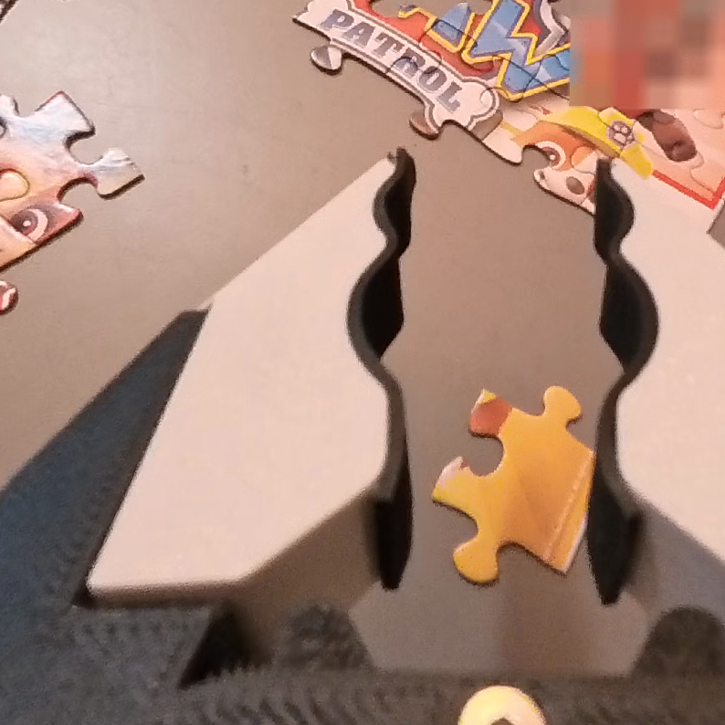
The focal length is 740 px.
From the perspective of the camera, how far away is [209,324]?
3.81 inches

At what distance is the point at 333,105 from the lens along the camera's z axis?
0.23 meters

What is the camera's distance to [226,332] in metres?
0.10

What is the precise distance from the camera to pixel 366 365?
0.09 m

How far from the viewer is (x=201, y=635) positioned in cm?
6.8

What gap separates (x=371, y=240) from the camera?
106mm

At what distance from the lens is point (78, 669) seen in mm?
68

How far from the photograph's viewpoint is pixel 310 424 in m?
0.08
